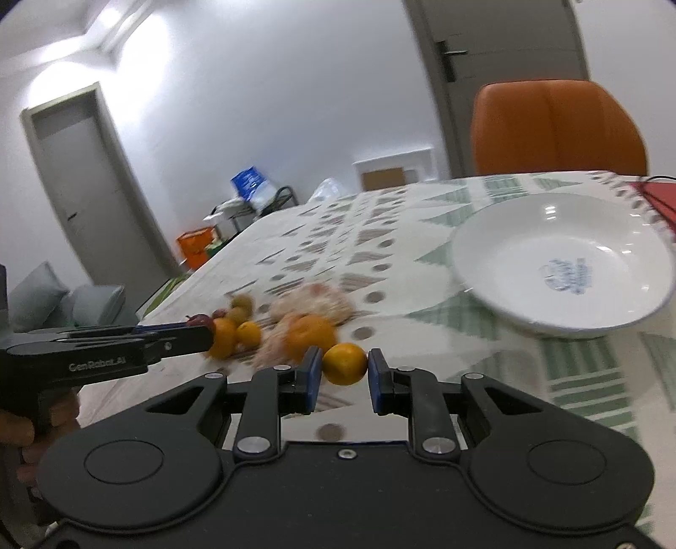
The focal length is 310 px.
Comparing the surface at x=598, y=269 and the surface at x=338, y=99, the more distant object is the surface at x=338, y=99.
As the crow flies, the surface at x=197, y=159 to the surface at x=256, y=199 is 2.5 feet.
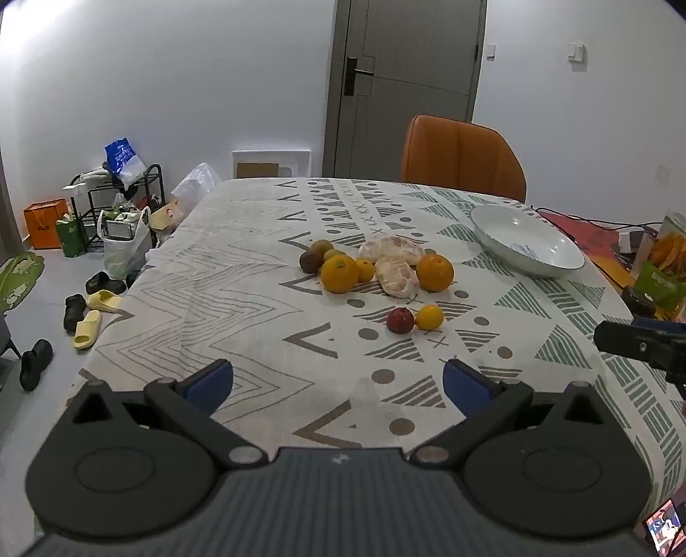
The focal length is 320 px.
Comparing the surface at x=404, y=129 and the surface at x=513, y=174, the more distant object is the surface at x=404, y=129.
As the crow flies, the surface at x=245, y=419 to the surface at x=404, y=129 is 6.1 feet.
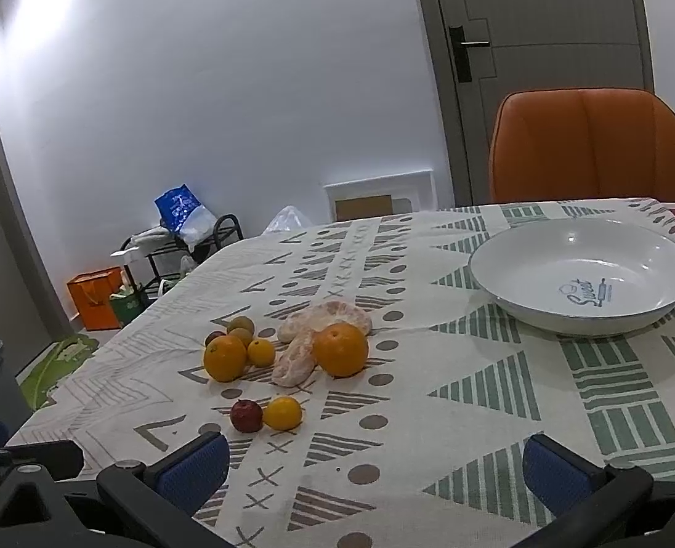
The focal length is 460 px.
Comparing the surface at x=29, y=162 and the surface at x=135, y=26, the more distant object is the surface at x=29, y=162.
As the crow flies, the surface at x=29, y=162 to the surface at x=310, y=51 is 6.3 feet.
